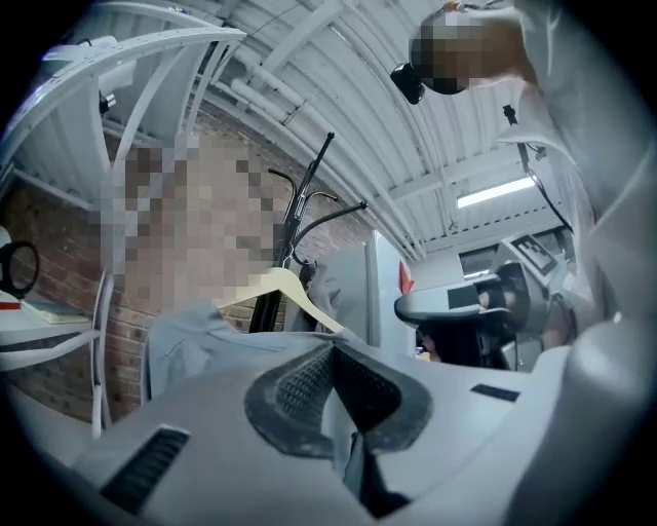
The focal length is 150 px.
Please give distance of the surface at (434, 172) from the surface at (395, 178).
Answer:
As the crow flies, the surface at (434, 172) to the surface at (395, 178) is 0.50 m.
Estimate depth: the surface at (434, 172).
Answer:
The surface at (434, 172) sits 1.54 m from the camera.
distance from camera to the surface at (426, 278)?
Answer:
From where the picture was taken, the surface at (426, 278) is about 3.03 m away.
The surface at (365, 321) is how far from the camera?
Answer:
Seen from the camera, the surface at (365, 321) lies at a depth of 0.50 m.
